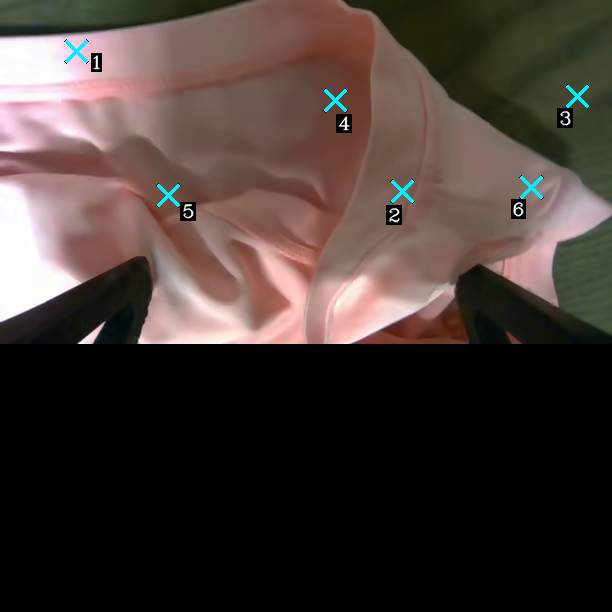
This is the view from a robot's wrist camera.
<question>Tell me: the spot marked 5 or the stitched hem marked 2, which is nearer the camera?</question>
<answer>The stitched hem marked 2.</answer>
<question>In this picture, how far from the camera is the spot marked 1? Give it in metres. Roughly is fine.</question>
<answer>~0.10 m.</answer>
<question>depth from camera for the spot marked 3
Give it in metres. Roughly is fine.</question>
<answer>~0.11 m.</answer>
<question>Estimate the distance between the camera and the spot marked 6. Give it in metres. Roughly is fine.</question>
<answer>~0.09 m.</answer>
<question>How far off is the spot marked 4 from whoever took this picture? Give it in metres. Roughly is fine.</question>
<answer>~0.11 m.</answer>
